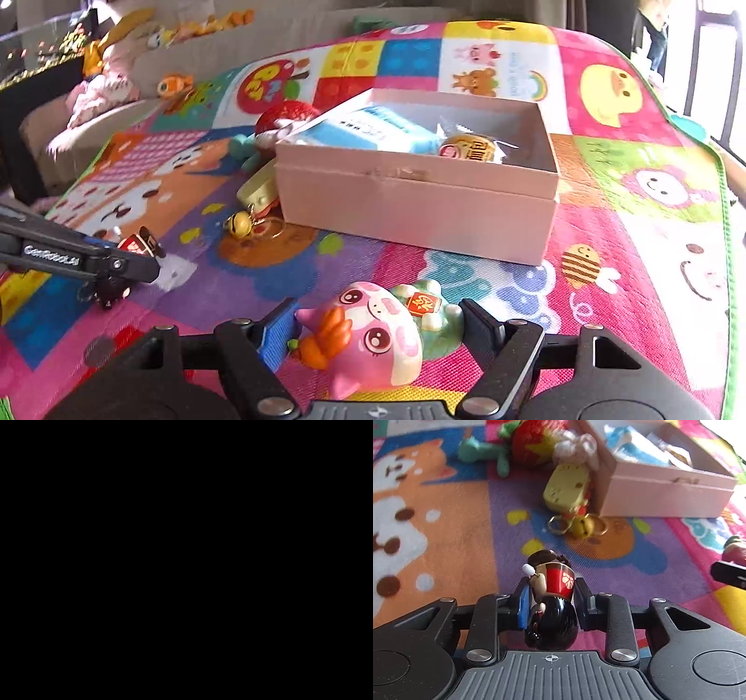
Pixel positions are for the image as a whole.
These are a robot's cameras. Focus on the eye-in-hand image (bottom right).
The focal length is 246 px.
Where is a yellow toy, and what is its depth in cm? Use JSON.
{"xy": [567, 486], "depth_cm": 24.9}
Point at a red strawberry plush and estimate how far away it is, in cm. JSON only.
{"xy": [540, 439], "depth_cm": 27.3}
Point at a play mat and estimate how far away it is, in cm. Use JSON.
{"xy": [419, 491], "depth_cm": 25.3}
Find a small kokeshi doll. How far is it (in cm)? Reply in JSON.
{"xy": [553, 603], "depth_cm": 11.2}
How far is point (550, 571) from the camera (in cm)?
13.2
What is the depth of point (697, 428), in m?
0.57
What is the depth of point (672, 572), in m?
0.22
